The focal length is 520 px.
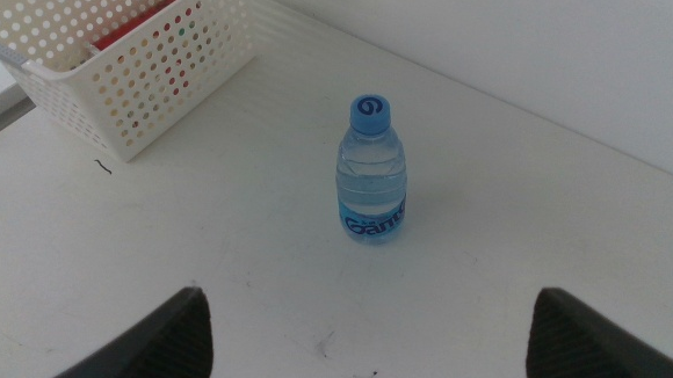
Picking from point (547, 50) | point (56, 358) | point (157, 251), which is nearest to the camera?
point (56, 358)

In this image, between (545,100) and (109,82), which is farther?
(545,100)

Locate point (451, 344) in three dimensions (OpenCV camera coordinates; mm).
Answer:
(100, 135, 456)

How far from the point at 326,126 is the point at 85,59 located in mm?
335

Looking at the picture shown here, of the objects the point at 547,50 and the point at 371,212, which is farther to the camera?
the point at 547,50

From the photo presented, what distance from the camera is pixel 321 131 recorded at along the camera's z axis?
2.024 ft

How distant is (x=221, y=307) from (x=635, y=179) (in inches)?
17.64

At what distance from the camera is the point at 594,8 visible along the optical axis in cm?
50.1

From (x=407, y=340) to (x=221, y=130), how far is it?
32.7 cm

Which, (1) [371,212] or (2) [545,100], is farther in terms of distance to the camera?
(2) [545,100]

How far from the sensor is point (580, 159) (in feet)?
1.91

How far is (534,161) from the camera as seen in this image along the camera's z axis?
581mm

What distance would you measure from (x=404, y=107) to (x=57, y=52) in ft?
1.42

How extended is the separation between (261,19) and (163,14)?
9.57 inches

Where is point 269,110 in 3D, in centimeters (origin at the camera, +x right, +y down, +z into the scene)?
(-8.2, -9.6, 64.1)

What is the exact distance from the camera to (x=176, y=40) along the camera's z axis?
0.57 metres

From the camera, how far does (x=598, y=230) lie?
20.64 inches

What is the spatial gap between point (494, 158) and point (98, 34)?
524mm

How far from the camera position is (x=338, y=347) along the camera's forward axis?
457mm

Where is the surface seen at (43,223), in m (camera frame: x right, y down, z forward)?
(-0.304, 0.036, 0.546)

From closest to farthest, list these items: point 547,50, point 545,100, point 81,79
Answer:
point 81,79
point 547,50
point 545,100

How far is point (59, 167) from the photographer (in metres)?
0.59

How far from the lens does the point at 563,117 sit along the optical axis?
606 mm
